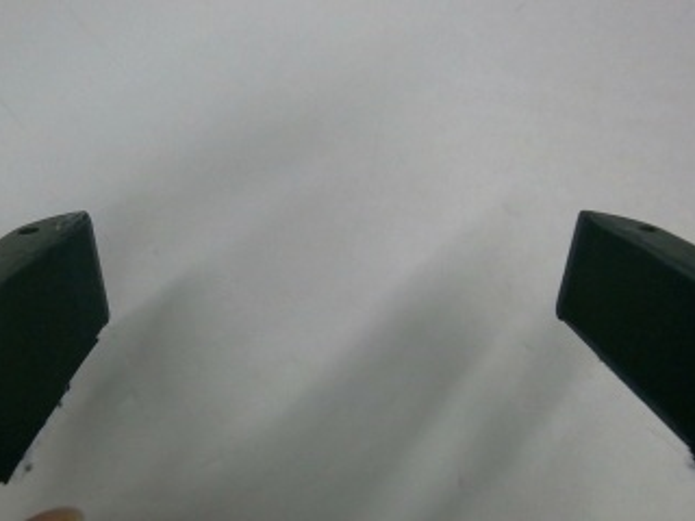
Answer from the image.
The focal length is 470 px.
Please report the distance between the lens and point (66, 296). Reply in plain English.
Measured from the camera, point (66, 296) is 7.2 cm away.
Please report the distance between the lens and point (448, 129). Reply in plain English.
Measured from the camera, point (448, 129) is 13.6 cm away.
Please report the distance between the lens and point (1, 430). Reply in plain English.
Measured from the camera, point (1, 430) is 5.8 cm away.
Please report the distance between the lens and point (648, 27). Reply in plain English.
Measured from the camera, point (648, 27) is 16.5 cm away.
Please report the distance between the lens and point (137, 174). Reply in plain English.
Measured from the camera, point (137, 174) is 11.3 cm away.
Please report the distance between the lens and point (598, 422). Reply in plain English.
Measured from the camera, point (598, 422) is 11.9 cm away.
